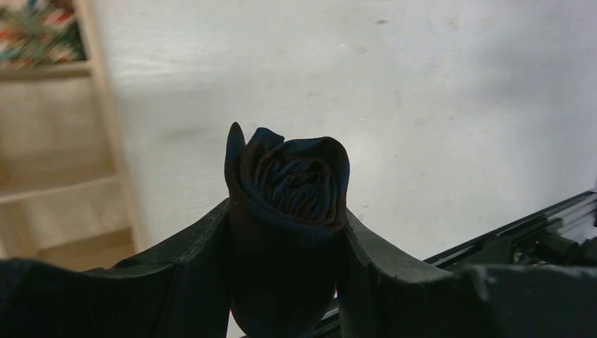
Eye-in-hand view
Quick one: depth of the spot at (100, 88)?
9.1 inches
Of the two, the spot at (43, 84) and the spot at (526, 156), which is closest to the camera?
the spot at (43, 84)
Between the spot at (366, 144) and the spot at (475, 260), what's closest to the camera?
the spot at (366, 144)
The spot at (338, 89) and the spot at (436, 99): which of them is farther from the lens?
the spot at (436, 99)
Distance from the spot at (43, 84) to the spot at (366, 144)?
12.6 inches
